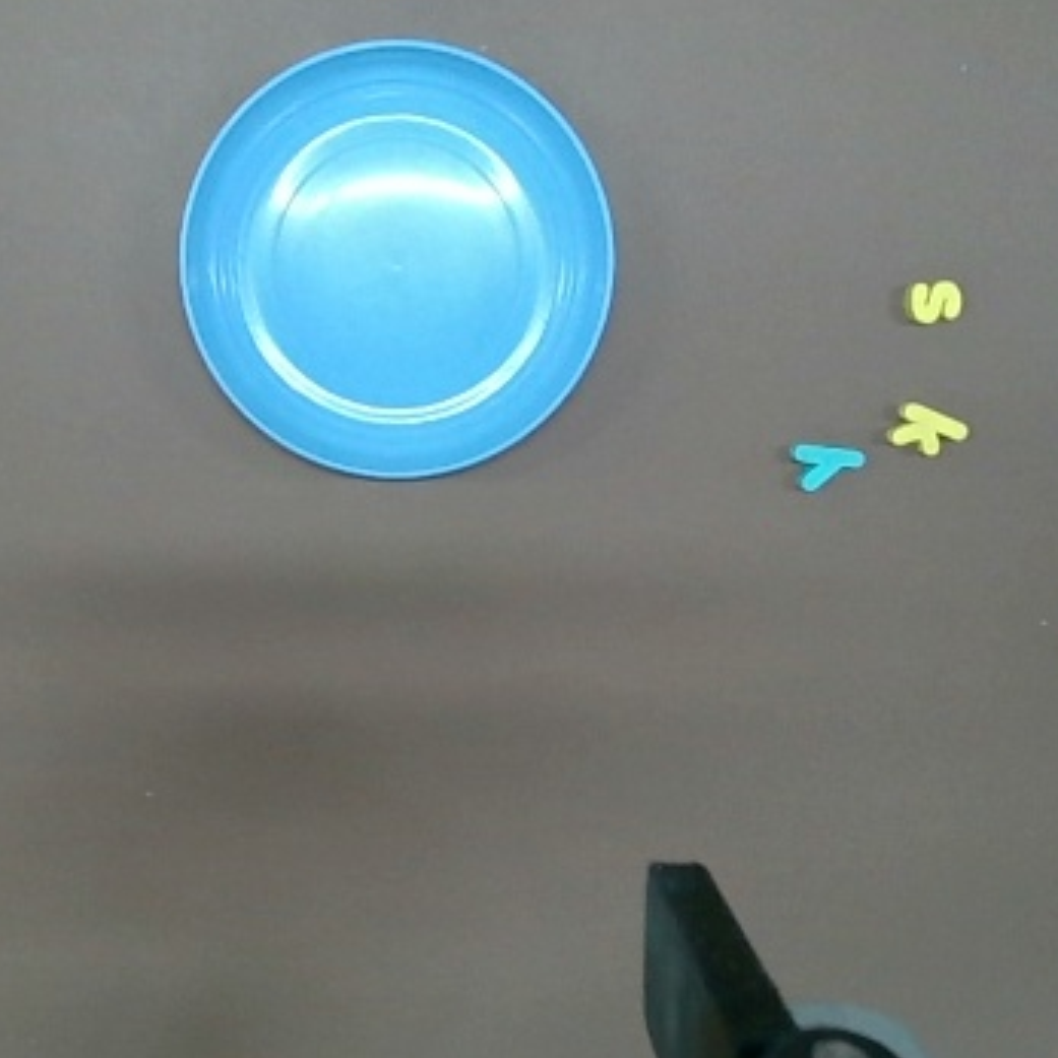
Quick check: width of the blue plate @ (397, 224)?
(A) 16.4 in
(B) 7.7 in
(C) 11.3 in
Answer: B
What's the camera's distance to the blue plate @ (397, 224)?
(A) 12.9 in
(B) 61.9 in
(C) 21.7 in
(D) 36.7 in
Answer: C
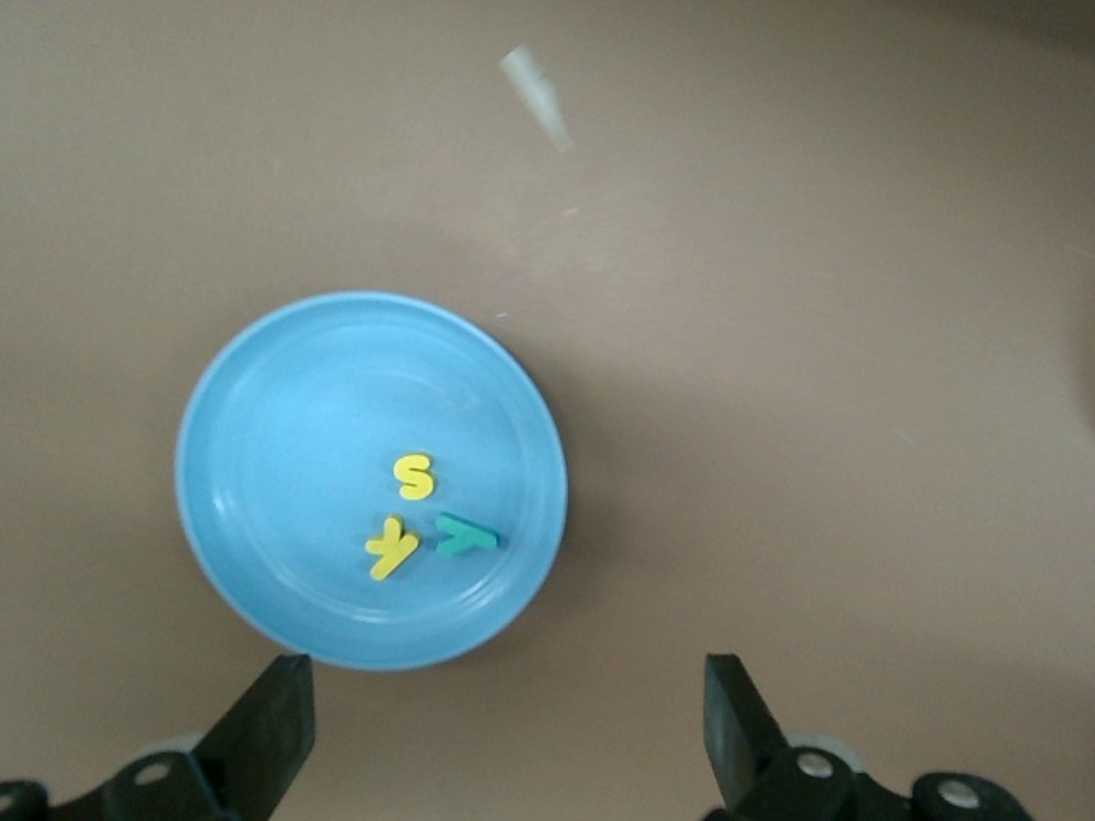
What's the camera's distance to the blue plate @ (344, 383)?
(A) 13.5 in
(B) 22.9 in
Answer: A
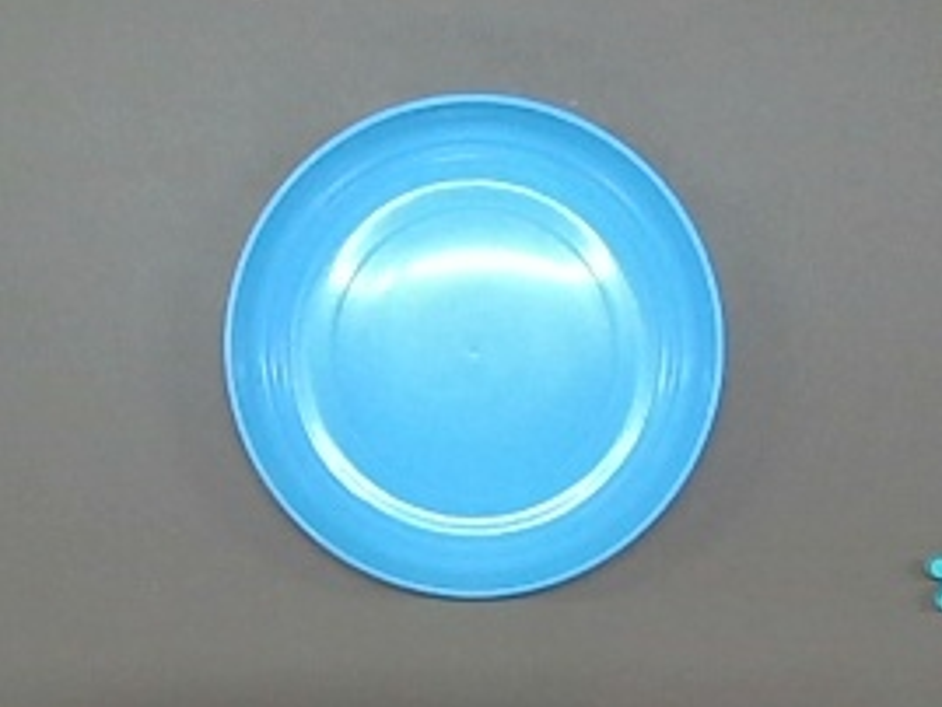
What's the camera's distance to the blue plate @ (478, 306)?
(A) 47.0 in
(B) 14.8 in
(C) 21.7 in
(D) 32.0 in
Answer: C
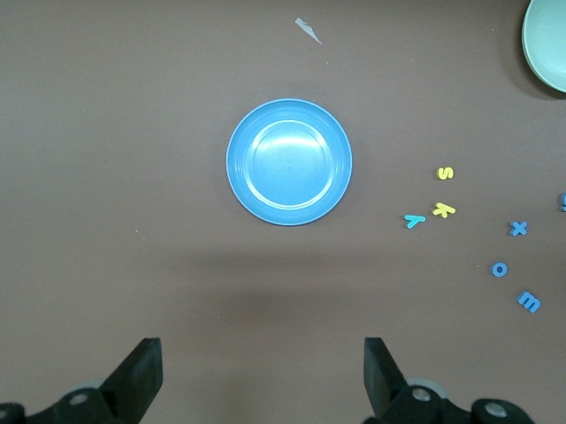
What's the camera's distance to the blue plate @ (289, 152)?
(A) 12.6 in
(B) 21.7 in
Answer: B
